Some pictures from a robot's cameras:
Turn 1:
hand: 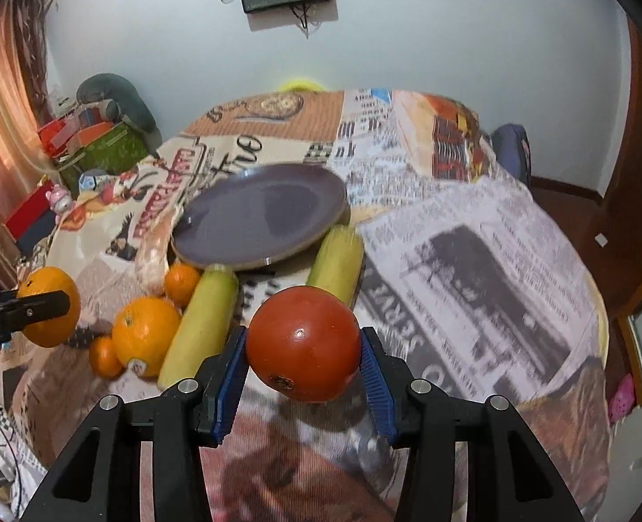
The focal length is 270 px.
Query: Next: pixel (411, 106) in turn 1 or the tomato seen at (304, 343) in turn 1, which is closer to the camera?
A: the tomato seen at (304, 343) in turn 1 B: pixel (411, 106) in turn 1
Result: A
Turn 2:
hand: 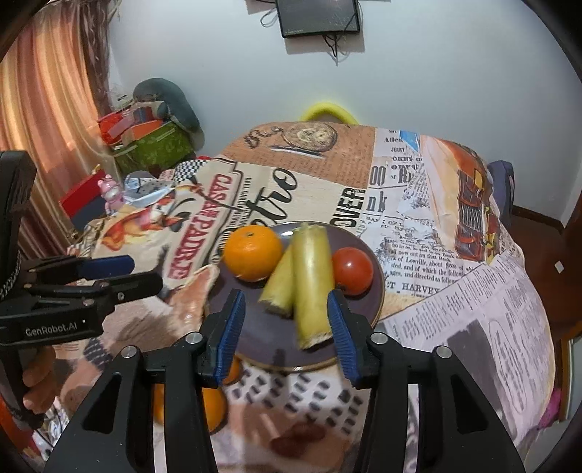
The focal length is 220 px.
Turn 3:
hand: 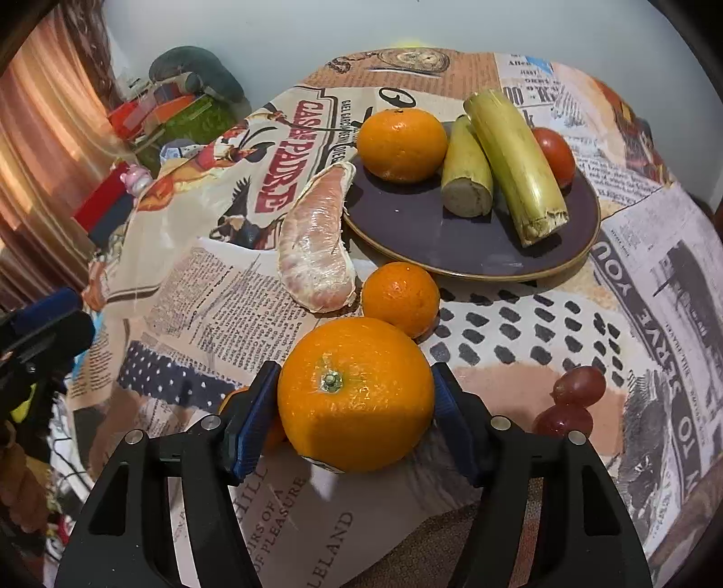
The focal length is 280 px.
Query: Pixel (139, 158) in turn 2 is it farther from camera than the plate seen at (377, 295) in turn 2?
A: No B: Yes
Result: B
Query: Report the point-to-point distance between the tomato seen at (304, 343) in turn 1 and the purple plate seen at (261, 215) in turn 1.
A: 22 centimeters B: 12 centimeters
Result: A
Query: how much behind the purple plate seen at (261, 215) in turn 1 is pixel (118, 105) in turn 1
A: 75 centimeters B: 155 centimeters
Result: A
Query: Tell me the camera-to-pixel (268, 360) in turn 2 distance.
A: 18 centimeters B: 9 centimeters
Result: A
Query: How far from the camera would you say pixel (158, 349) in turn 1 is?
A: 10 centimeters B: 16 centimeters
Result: B
